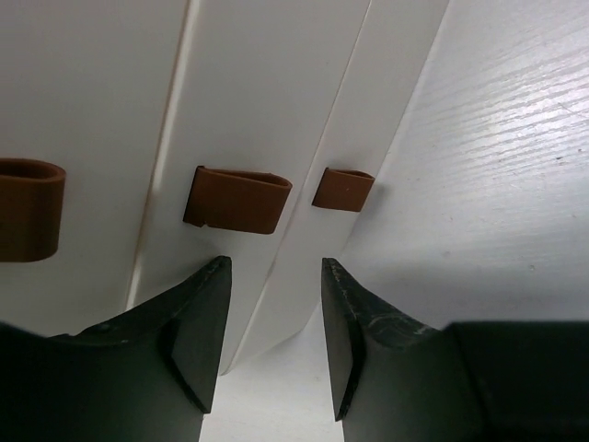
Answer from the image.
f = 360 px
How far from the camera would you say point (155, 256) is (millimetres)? 122
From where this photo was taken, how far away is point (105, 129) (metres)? 0.088
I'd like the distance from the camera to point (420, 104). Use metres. 0.204
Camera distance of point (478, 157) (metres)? 0.189
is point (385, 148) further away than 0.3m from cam no
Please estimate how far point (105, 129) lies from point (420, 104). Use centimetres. 17.3
